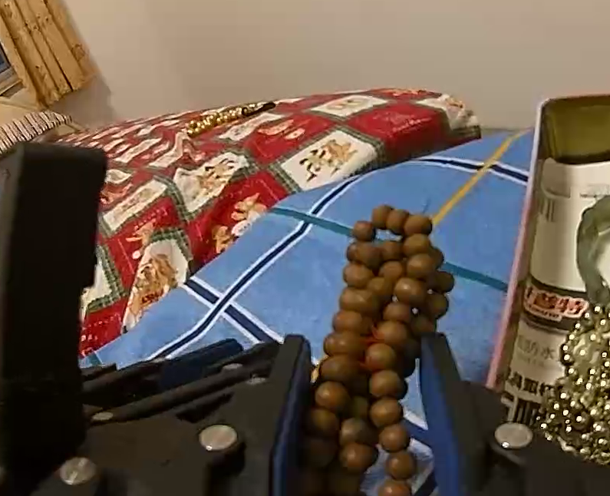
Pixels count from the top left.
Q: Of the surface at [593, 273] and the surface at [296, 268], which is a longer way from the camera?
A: the surface at [296, 268]
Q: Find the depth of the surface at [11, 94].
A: ~1.769 m
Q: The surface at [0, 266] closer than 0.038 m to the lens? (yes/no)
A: no
